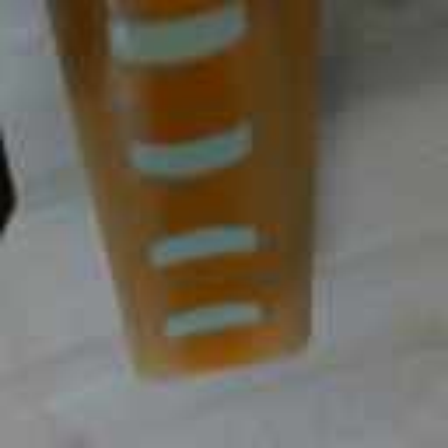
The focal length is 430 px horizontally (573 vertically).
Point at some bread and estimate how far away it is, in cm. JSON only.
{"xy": [194, 183], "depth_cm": 7.6}
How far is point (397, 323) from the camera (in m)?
0.135
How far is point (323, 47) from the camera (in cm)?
9.4
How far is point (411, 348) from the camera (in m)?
0.141
